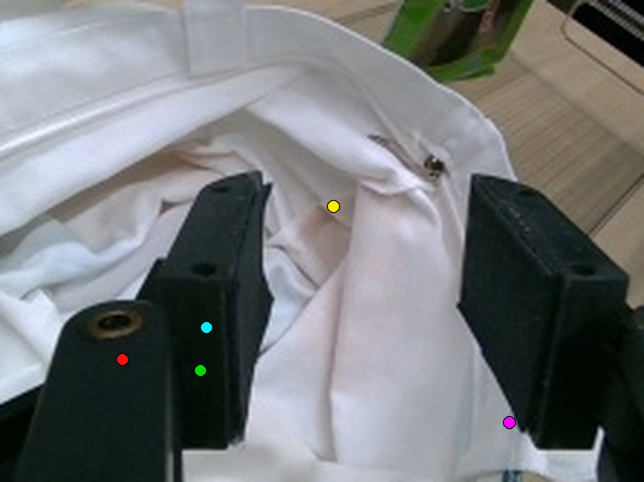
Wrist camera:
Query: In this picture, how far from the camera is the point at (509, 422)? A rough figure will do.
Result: Depth: 18 centimeters.
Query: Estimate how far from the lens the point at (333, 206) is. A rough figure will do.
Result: It's roughly 29 centimeters from the lens.
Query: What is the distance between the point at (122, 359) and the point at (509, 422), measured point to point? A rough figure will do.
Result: Around 14 centimeters.
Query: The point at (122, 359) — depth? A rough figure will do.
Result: The depth is 7 centimeters.
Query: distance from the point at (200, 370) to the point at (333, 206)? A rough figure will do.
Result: Somewhere around 21 centimeters.
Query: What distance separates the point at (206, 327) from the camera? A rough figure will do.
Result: Looks like 8 centimeters.
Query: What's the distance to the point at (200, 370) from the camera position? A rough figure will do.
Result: Looks like 8 centimeters.
